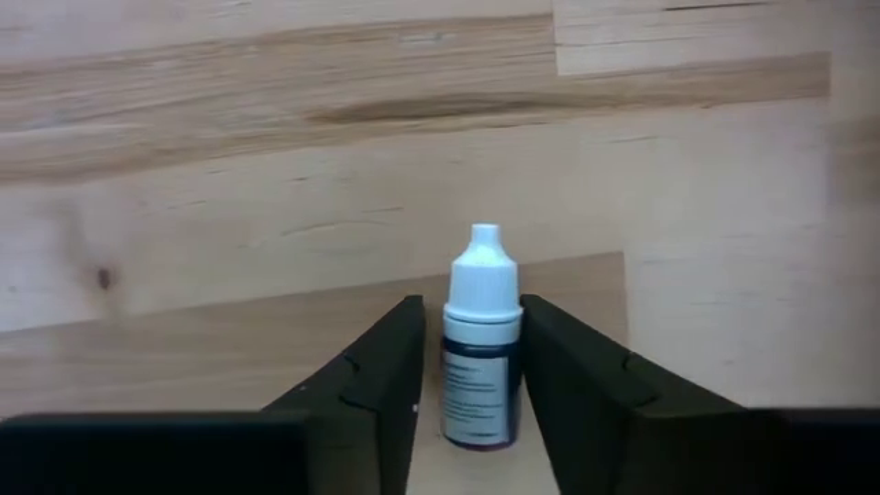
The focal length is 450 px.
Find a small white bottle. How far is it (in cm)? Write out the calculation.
Pixel: (481, 310)
Endpoints: (480, 450), (484, 224)
Apparent span = √((484 - 480)² + (450 - 224)²) = 226 px
Physical span ≈ 5.1 cm
Depth = focal length × physical span / apparent span = 450 × 5.1 / 226 = 10.2 cm
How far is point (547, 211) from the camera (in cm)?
11.7
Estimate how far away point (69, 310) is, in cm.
11.1
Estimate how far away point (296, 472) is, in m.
0.035
